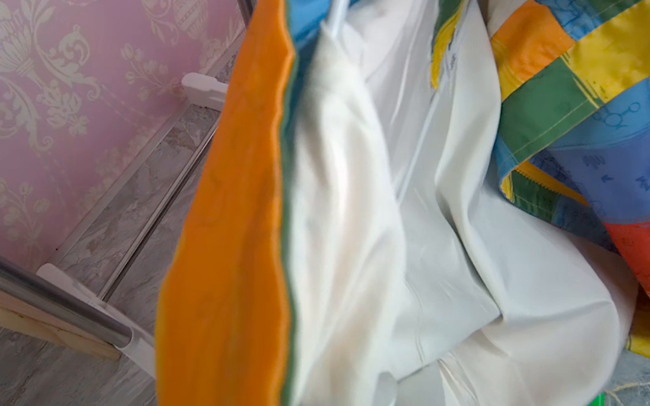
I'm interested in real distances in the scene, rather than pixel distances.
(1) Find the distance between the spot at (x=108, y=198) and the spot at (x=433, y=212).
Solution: They're about 558 mm apart.
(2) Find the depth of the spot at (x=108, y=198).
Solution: Maybe 606 mm.
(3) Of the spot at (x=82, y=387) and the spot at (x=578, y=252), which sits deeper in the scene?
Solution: It's the spot at (x=82, y=387).
